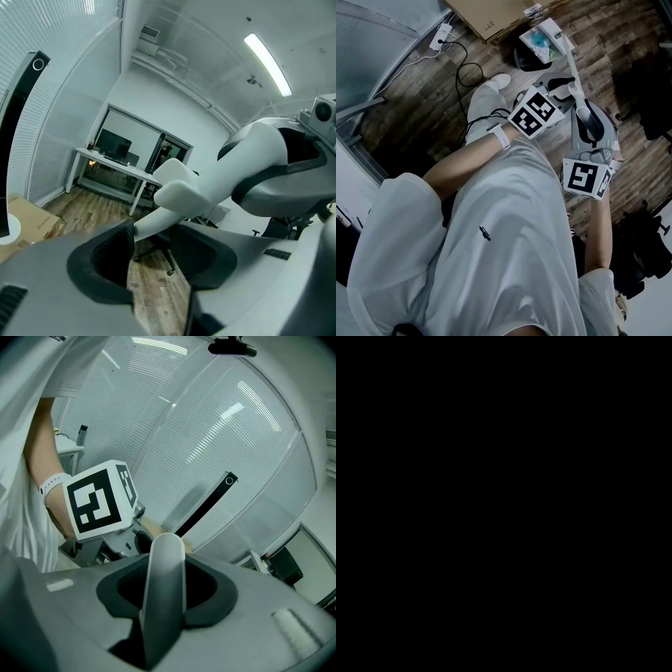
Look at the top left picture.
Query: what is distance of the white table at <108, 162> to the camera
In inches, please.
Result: 61.6 in
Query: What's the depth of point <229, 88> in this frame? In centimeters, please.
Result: 238.9 cm
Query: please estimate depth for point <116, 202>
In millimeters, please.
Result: 2075 mm
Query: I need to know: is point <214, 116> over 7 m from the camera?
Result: no
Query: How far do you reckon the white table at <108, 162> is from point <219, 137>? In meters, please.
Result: 3.049 m
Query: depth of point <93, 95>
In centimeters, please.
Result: 121.0 cm
